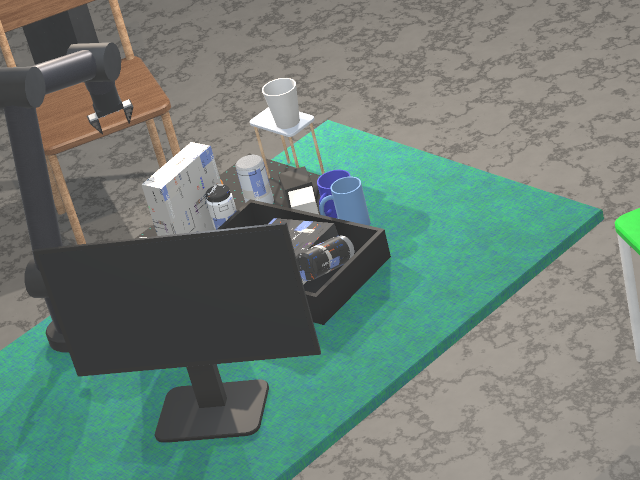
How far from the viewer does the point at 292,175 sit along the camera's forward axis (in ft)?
14.599

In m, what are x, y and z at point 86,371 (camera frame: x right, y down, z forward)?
(-0.472, 0.266, 3.857)

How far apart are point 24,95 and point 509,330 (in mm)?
1985

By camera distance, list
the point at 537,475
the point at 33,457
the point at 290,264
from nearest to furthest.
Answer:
the point at 290,264 → the point at 33,457 → the point at 537,475

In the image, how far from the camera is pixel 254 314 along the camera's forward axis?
371.9 centimetres

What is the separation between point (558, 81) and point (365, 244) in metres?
2.562

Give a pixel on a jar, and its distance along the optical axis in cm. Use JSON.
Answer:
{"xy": [324, 257], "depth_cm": 409.2}

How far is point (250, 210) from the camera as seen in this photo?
14.373 feet

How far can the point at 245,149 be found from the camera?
6.600 meters

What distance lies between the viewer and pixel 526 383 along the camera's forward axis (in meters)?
5.231

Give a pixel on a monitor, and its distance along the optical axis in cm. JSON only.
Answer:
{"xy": [185, 317], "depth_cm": 374.4}

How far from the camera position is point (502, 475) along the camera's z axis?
4943mm

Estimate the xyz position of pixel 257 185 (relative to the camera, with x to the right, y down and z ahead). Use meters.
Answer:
(-0.145, -0.127, 4.435)

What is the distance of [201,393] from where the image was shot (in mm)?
3866

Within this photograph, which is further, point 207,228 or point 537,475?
point 537,475

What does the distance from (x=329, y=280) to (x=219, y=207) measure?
41.1 centimetres

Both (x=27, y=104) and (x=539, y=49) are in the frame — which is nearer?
(x=27, y=104)

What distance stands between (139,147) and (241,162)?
2.379m

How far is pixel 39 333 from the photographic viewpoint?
167.45 inches
